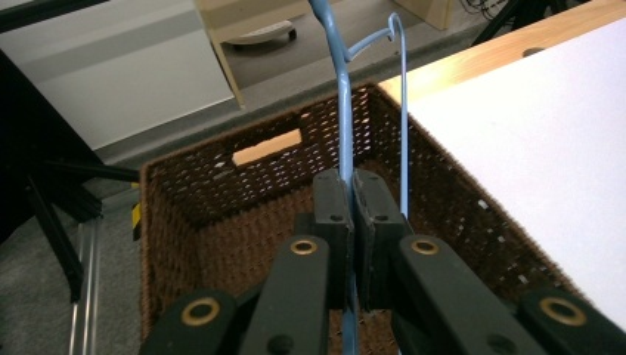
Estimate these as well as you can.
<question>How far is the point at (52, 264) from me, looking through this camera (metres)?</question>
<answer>Close to 1.157 m.</answer>
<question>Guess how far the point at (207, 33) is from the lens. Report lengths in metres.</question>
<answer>That's 1.272 m.</answer>
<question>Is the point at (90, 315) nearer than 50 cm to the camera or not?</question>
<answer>no</answer>
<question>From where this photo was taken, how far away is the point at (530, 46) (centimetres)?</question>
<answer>The point at (530, 46) sits about 56.5 cm away.</answer>
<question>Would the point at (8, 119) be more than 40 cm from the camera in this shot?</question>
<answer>yes</answer>
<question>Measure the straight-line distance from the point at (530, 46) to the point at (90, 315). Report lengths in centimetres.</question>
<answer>About 136.2 cm, straight-line.</answer>
